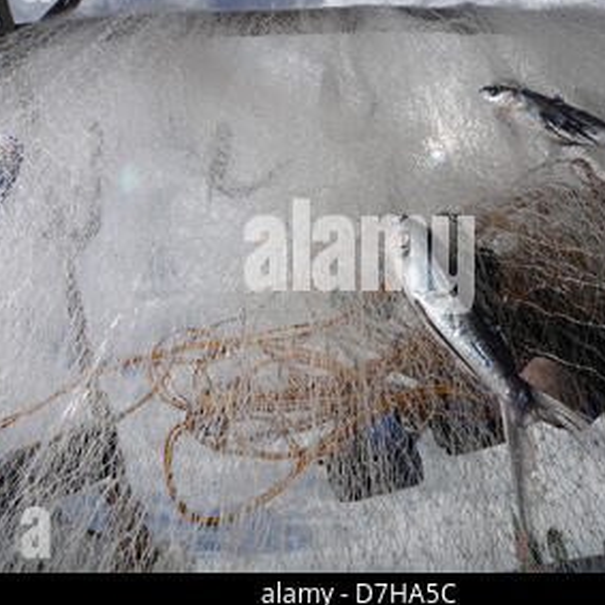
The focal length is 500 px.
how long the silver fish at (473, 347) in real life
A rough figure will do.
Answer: 23 cm
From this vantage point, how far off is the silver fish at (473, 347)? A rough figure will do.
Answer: 33 cm
